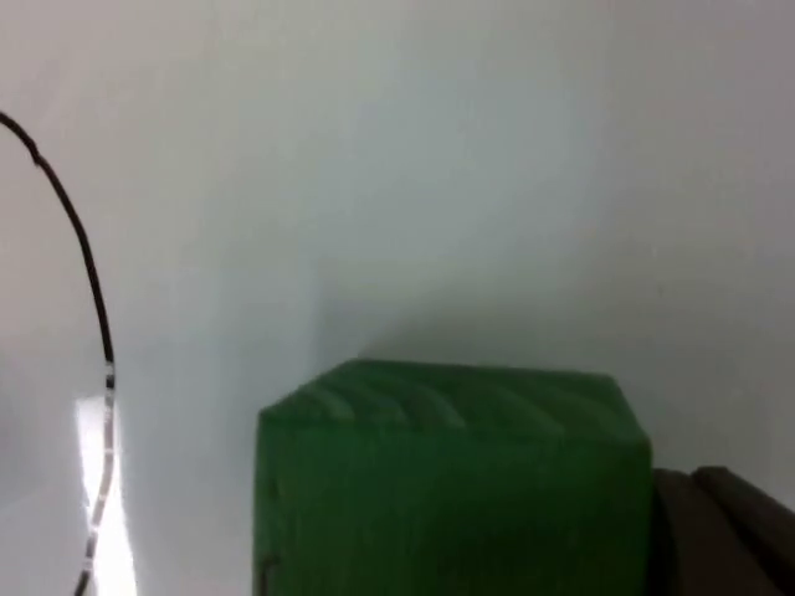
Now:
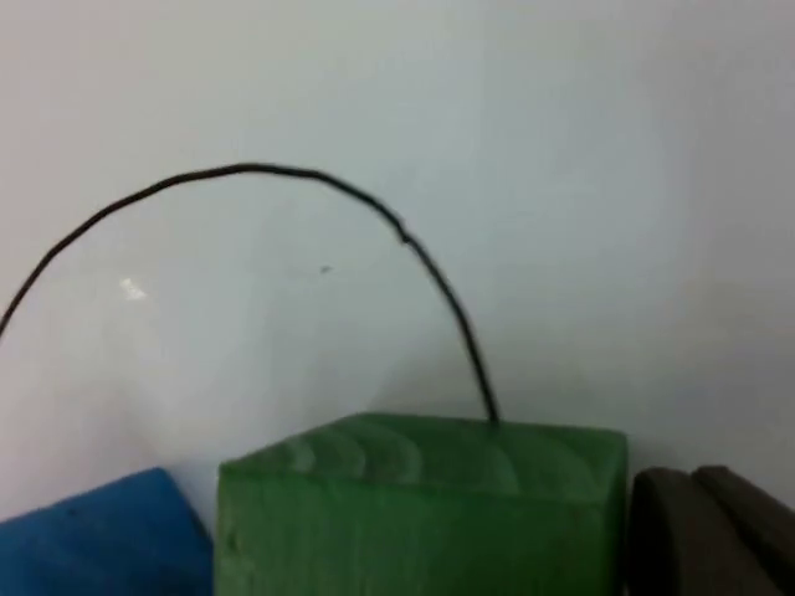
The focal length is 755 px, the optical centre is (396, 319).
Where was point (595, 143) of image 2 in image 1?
[196, 83]
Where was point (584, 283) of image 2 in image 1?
[184, 208]
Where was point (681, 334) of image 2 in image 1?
[257, 258]
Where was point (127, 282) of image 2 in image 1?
out of view
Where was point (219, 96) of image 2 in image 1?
out of view
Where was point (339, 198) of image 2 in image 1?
out of view
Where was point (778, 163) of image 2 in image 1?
[335, 116]
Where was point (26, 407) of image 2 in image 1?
out of view
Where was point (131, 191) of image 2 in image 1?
out of view
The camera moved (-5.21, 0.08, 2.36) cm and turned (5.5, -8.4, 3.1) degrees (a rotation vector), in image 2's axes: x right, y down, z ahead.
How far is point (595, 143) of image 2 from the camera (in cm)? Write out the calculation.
In image 1: (196, 83)
Lens distortion: small
Corrected for the turn = (196, 83) rotated by (-5.5, 8.4, -3.1) degrees = (304, 173)
Shift in x = 304 - 595 = -291 px
Pixels from centre = 304 - 396 = -92 px
Depth = (focal length · move right - pixels from centre · move ahead) / shift = (755 · (-5.21) - (-92) · 2.36) / (-291) = (-3933.55 - (-217.12)) / (-291) = -3716.43 / (-291) = 12.8 cm
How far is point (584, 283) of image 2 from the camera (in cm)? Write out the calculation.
In image 1: (184, 208)
Lens distortion: small
Corrected for the turn = (184, 208) rotated by (-5.5, 8.4, -3.1) degrees = (297, 292)
Shift in x = 297 - 584 = -287 px
Pixels from centre = 297 - 396 = -99 px
Depth = (focal length · move right - pixels from centre · move ahead) / shift = (755 · (-5.21) - (-99) · 2.36) / (-287) = (-3933.55 - (-233.64)) / (-287) = -3699.91 / (-287) = 12.9 cm
